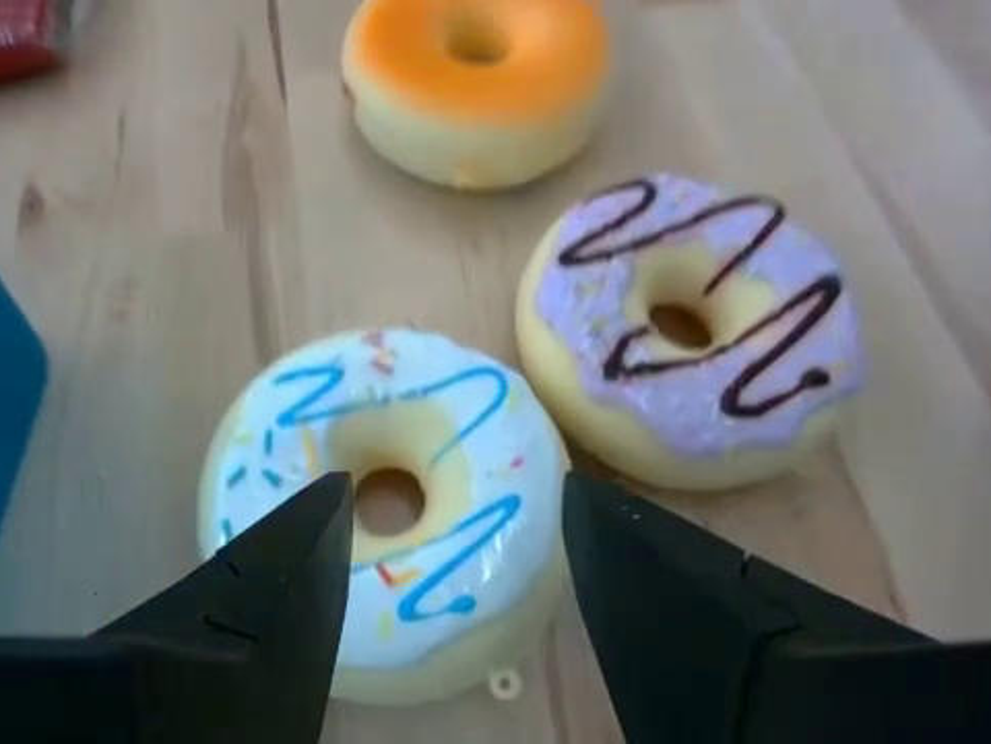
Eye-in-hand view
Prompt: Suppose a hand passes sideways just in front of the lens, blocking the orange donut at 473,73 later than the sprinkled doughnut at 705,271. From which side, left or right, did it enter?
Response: Right.

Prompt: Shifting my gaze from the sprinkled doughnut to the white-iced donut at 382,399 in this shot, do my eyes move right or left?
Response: Left.

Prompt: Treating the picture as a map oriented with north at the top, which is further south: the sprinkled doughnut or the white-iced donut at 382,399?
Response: The white-iced donut.

